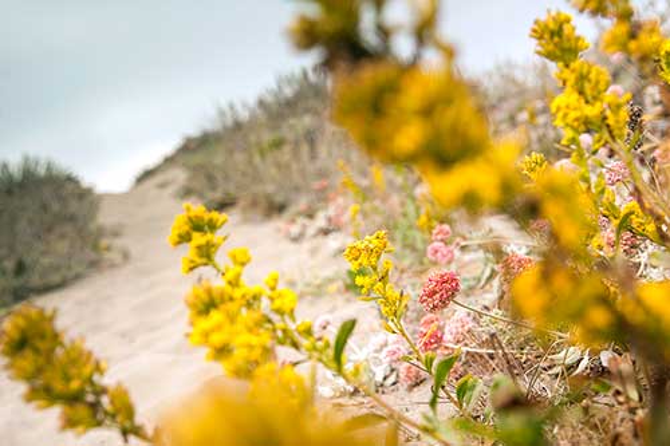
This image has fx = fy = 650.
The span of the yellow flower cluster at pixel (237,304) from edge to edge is 4.8 cm.
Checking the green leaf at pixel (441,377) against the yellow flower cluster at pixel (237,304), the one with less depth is the yellow flower cluster.
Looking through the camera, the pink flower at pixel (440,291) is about 45.1 cm away.
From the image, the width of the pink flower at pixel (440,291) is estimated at 2.2 cm.
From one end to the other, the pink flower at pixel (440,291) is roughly 3.2 cm.
